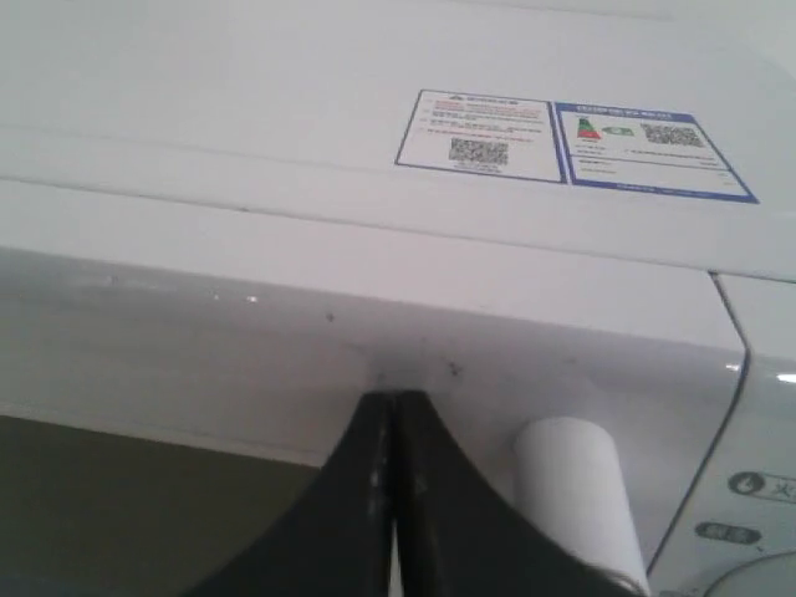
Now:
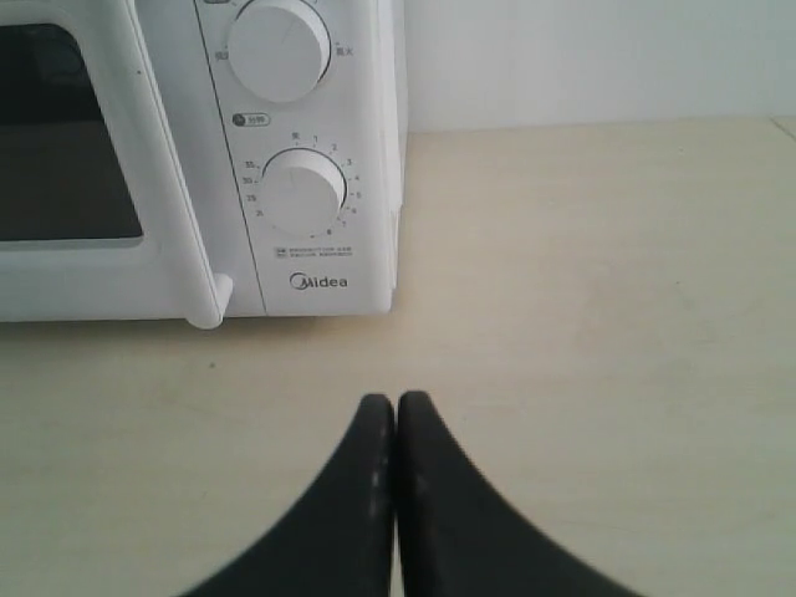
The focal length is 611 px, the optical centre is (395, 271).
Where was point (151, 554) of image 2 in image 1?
out of view
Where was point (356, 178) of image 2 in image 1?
out of view
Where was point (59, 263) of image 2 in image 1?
out of view
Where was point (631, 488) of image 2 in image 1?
out of view
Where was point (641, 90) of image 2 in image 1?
out of view
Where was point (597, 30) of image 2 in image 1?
out of view
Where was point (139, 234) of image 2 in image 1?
out of view
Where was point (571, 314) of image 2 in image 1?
out of view
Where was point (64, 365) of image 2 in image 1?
out of view
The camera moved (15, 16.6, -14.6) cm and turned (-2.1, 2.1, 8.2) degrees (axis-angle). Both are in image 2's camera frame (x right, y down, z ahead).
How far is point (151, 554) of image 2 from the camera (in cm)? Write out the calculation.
Match in image 1: out of view, so can't triangulate
Estimated depth: about 28.4 cm
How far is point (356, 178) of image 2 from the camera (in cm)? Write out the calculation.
Match in image 1: out of view, so can't triangulate
Estimated depth: about 33.3 cm
